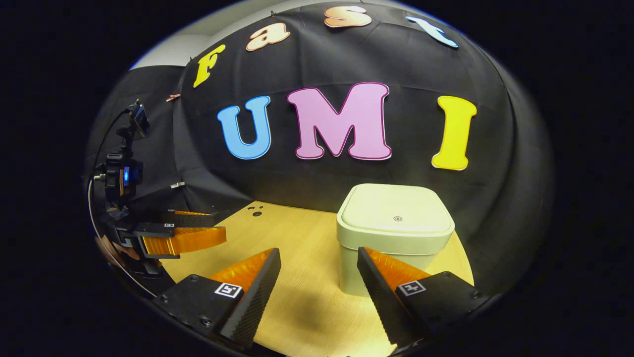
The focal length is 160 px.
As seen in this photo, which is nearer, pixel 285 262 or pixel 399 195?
pixel 399 195

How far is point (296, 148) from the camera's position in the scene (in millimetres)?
591

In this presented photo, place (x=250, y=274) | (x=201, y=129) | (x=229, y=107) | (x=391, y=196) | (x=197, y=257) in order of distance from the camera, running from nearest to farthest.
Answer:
1. (x=250, y=274)
2. (x=391, y=196)
3. (x=197, y=257)
4. (x=229, y=107)
5. (x=201, y=129)

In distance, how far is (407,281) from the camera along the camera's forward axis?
0.248 feet

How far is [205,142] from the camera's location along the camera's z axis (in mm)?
722

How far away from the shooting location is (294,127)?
54.7cm

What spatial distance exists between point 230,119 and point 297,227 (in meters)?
0.632

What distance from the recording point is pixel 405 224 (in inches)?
8.23

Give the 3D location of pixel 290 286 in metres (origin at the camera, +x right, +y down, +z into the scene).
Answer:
(-0.078, 0.331, 0.365)

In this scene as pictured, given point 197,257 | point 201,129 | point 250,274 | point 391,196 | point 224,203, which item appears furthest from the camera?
point 224,203

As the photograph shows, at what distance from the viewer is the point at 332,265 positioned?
1.451 feet

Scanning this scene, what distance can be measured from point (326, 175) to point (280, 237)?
339mm

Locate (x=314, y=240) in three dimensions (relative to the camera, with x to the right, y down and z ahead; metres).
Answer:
(-0.009, 0.239, 0.576)

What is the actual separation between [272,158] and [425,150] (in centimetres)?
59.5

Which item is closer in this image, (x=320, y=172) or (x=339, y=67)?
(x=339, y=67)

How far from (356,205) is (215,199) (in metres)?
0.929

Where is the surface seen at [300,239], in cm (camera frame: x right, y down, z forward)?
(-6.3, 24.1, 59.0)

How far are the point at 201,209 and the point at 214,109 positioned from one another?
697 mm

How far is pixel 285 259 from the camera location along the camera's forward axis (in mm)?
480

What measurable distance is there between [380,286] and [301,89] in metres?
0.598

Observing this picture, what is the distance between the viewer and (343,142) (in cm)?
51.5

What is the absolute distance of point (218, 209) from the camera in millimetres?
890

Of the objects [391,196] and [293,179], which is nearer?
[391,196]
